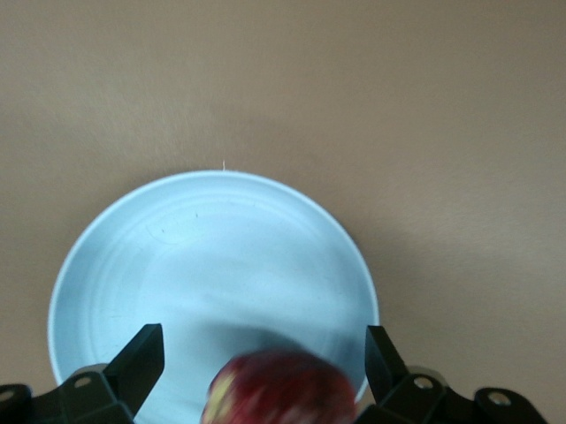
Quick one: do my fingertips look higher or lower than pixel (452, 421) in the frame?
higher
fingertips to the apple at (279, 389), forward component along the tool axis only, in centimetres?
1.3
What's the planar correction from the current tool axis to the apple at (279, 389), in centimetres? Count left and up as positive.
[-0.7, -3.1]
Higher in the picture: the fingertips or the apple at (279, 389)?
the fingertips
